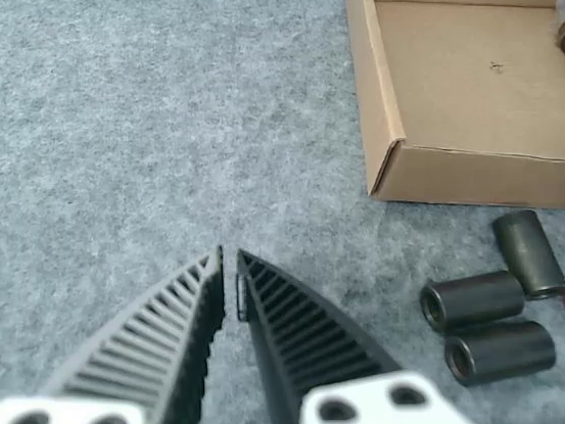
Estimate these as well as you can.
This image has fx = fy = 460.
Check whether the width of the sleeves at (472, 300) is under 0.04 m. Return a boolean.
true
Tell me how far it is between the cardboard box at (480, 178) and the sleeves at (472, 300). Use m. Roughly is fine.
about 0.05 m
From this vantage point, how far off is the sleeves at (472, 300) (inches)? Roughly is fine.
about 7 in
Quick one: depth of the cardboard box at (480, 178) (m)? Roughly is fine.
about 0.20 m
